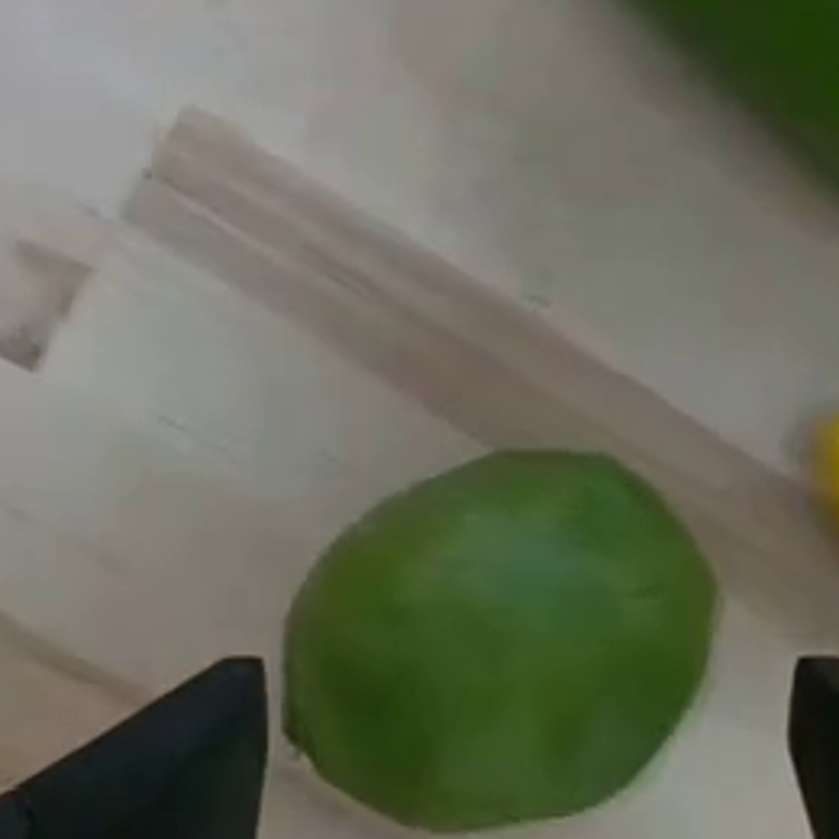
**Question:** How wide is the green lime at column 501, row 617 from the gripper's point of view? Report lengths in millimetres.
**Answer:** 48 millimetres

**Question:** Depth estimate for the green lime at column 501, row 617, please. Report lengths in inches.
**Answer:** 4.3 inches

